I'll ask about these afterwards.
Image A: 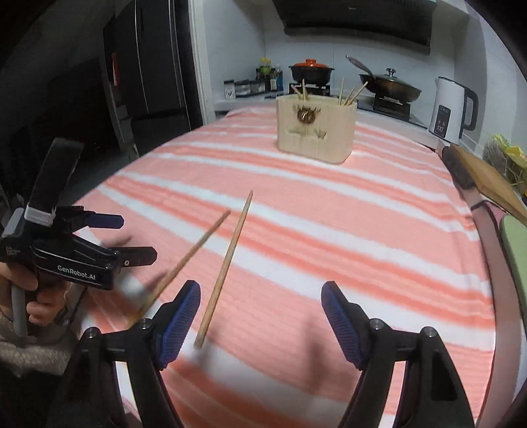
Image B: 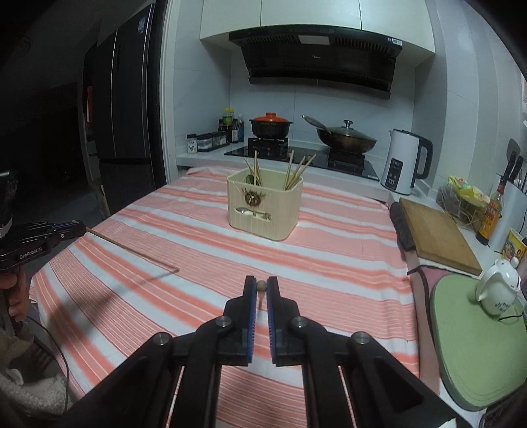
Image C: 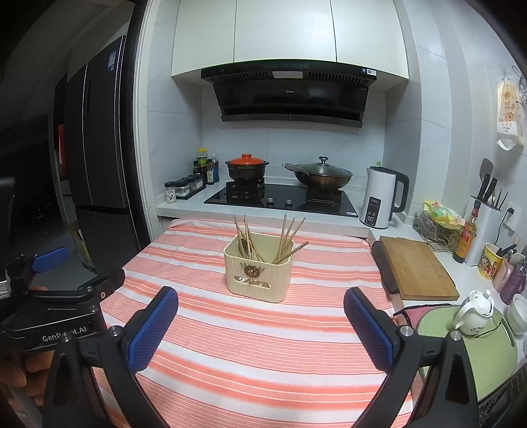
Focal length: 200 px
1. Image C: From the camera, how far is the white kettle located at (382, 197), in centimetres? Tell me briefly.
About 69.5 centimetres.
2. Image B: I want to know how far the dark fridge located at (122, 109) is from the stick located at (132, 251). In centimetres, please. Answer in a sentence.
They're about 110.8 centimetres apart.
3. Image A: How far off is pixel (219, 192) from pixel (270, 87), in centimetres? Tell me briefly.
Just about 115.8 centimetres.
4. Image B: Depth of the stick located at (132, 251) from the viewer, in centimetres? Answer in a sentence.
The camera is 40.5 centimetres from the stick located at (132, 251).
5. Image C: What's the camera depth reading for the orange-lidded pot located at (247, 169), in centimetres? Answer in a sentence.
It's 103.2 centimetres away.
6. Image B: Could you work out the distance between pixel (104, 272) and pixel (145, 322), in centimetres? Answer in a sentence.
It comes to 18.6 centimetres.
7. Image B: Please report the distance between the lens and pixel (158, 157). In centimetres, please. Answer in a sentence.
The camera is 93.7 centimetres from pixel (158, 157).
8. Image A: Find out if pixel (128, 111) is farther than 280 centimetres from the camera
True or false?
false
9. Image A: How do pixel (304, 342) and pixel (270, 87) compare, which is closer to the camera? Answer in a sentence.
Pixel (304, 342) is nearer the lens.
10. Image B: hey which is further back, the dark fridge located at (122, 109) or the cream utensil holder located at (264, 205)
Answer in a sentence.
That's the dark fridge.
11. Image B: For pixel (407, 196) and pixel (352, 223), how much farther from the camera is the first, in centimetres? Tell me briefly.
8.6 centimetres, approximately.
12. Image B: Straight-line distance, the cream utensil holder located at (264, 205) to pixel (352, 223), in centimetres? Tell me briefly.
Roughly 27.7 centimetres.
